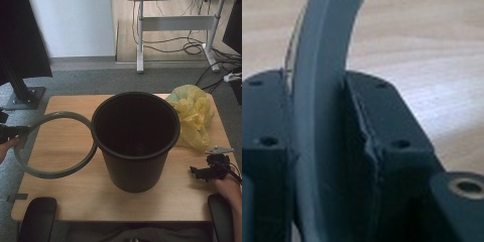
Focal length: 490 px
Q1. What distance separates the spot at pixel (297,114) from the camera? In m, please. Use a full sentence.
A1. From the lens, the spot at pixel (297,114) is about 0.099 meters away.

Q2. Quick check: how far is the spot at pixel (297,114) from the spot at pixel (254,21)? In m, please. Use a full sentence.
A2. The Euclidean distance from the spot at pixel (297,114) to the spot at pixel (254,21) measures 0.244 meters.

Q3. Tell me if the spot at pixel (342,127) is beyond 0.05 meters from the camera. Reply YES or NO.
A3. YES.

Q4. Tell me the distance between the camera and the spot at pixel (254,21). In m, please. Use a full sentence.
A4. Seen from the camera, the spot at pixel (254,21) lies at a depth of 0.326 meters.

Q5. Which one's nearer, the spot at pixel (423,209) or the spot at pixel (304,48)? Use a full sentence.
A5. Checking the spot at pixel (423,209) against the spot at pixel (304,48), the one with less depth is the spot at pixel (423,209).

Q6. Distance from camera to the spot at pixel (331,109): does it exceed 0.07 meters? Reply YES or NO.
A6. YES.

